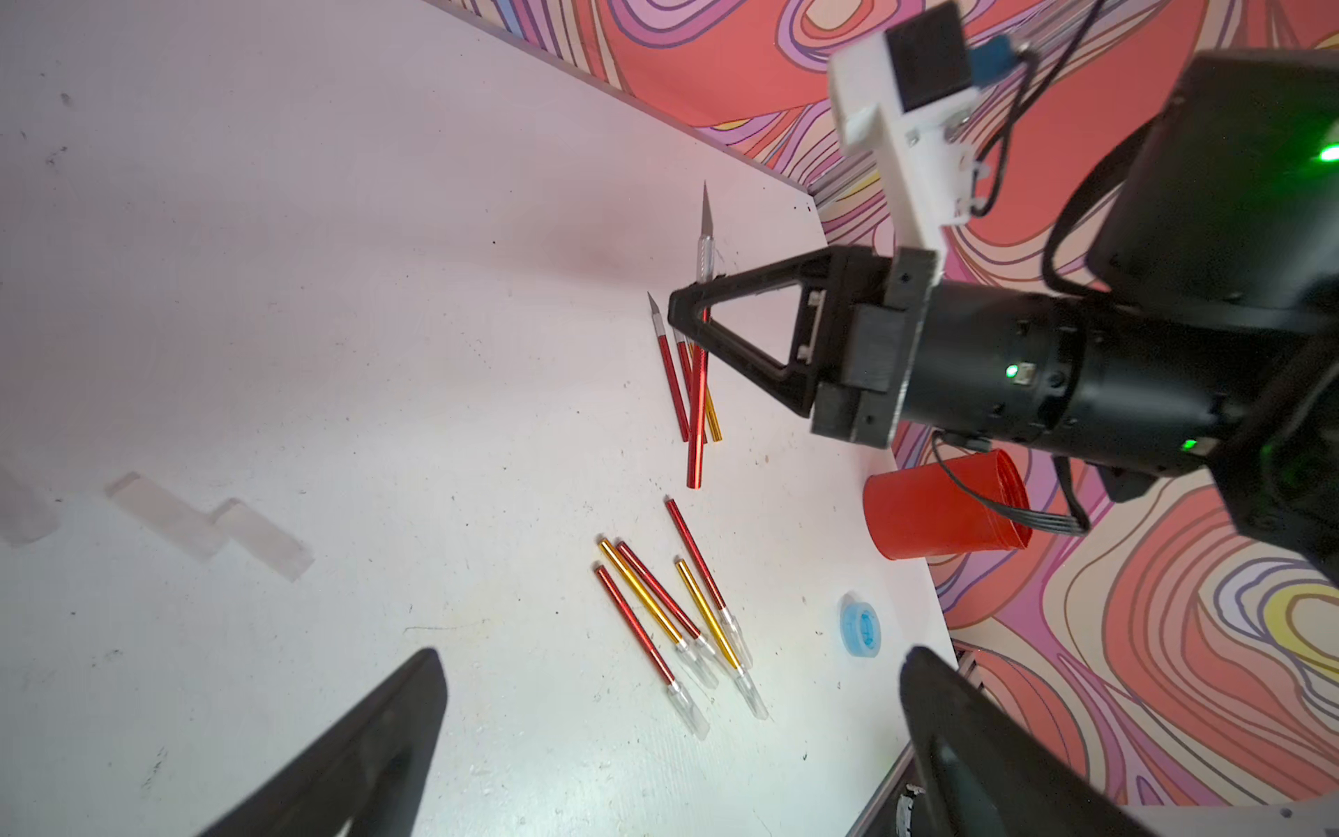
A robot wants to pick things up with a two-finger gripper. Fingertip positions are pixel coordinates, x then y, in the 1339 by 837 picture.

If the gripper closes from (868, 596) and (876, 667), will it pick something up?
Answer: No

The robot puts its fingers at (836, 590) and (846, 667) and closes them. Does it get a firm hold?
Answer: No

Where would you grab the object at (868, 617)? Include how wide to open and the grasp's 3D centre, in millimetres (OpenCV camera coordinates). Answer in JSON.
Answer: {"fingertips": [[852, 594], [862, 668]], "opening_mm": 69, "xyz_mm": [200, 220, 504]}

